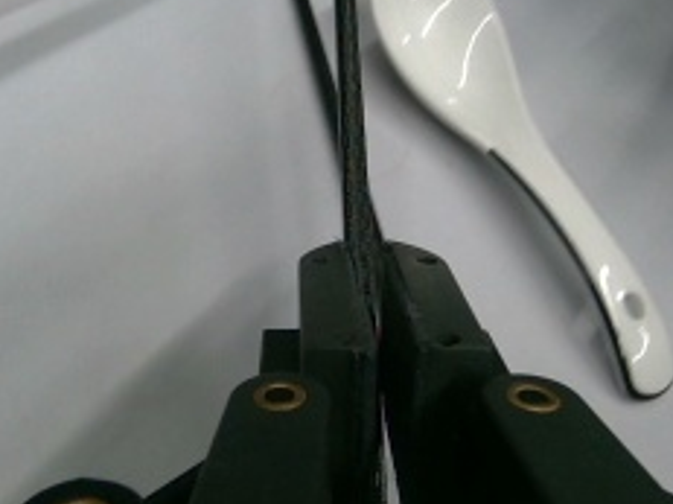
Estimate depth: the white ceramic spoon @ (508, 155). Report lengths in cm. 16.5cm
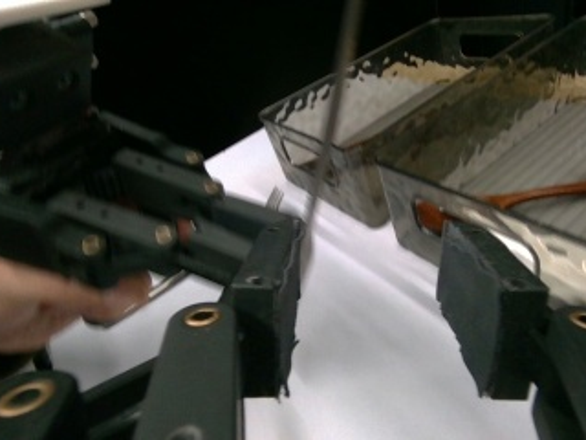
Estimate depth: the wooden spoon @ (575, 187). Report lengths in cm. 25.8cm
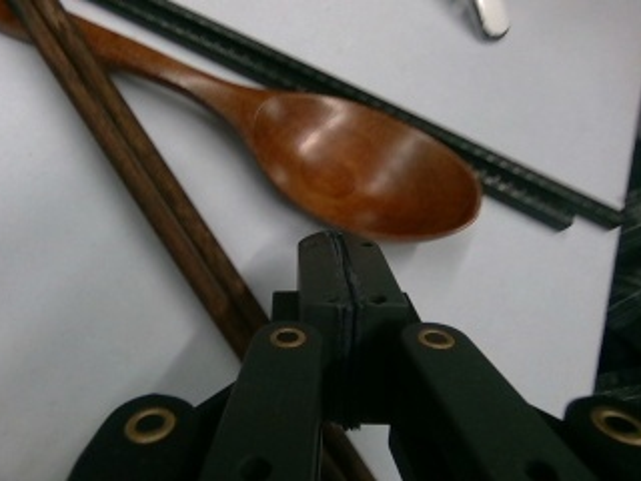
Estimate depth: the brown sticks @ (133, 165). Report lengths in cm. 10.9cm
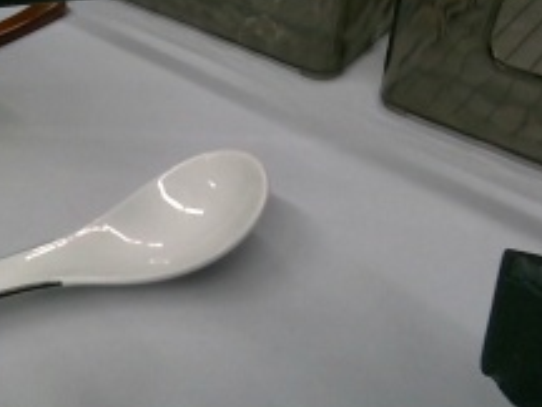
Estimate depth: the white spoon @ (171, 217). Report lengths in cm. 16.4cm
